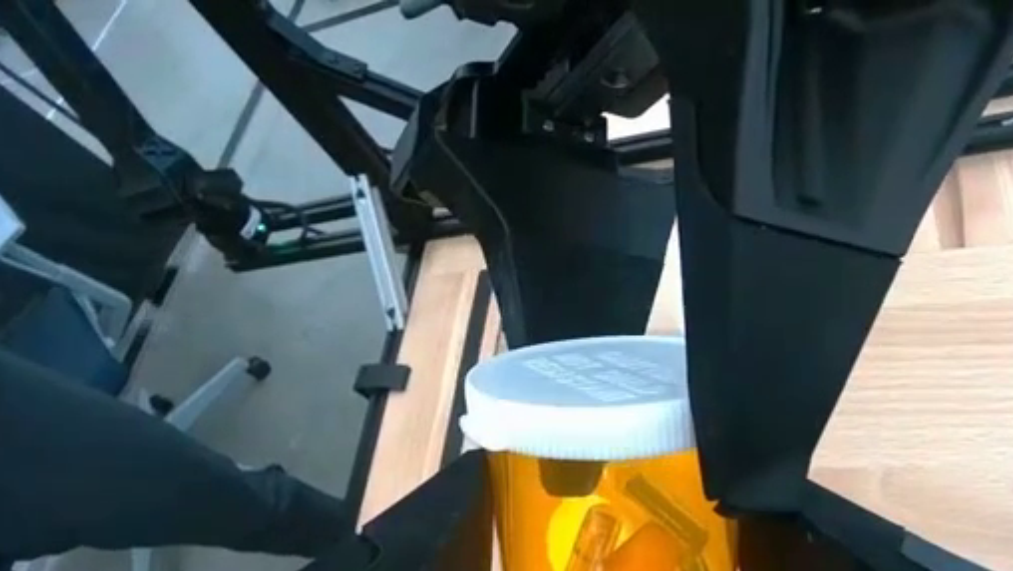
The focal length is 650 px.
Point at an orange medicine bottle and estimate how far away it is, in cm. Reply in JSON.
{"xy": [603, 560], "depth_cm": 8.7}
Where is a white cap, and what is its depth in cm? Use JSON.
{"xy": [579, 392], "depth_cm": 9.0}
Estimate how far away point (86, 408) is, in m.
0.78
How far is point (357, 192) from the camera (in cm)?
62.4
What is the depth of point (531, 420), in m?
0.09
